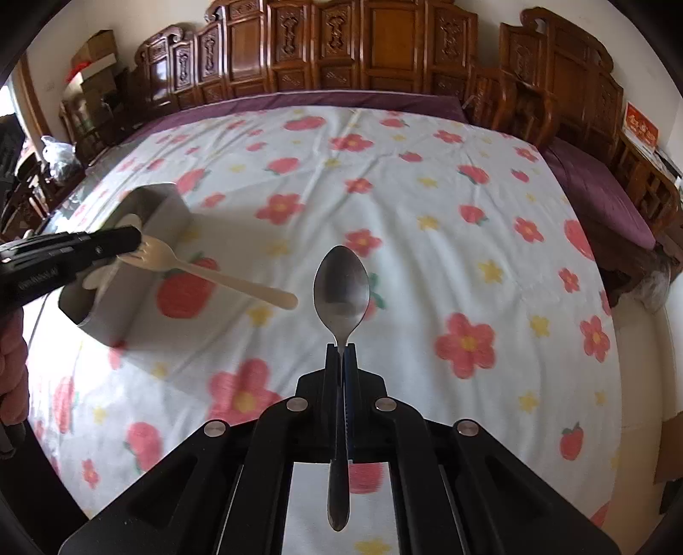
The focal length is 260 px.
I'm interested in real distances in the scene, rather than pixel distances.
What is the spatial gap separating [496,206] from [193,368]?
1.250 feet

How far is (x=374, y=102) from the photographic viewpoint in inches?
30.25

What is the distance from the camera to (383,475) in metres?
0.146

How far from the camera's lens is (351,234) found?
26.4 cm

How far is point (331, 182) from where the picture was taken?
0.316 m

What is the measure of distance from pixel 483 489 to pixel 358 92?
1172mm

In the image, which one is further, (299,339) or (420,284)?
(420,284)

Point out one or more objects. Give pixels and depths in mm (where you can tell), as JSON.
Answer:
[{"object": "purple cushion", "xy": [598, 188]}, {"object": "metal spoon", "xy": [342, 286], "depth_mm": 134}, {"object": "grey metal tray", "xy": [128, 299], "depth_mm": 214}, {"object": "fork", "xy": [222, 276]}]

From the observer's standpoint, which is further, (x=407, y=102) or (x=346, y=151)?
(x=407, y=102)

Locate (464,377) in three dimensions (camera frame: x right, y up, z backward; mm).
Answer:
(97, -69, -180)

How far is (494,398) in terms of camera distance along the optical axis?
167mm

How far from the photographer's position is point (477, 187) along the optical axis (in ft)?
0.998

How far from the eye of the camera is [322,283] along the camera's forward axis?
0.134 m

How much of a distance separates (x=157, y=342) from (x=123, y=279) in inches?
3.03

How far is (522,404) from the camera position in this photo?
0.161 m

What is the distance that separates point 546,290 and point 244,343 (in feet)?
0.981

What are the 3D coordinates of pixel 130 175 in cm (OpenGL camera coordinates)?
(-49.7, 26.8, -43.3)

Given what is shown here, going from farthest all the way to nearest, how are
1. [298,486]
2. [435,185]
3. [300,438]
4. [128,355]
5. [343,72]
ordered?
1. [343,72]
2. [435,185]
3. [128,355]
4. [298,486]
5. [300,438]
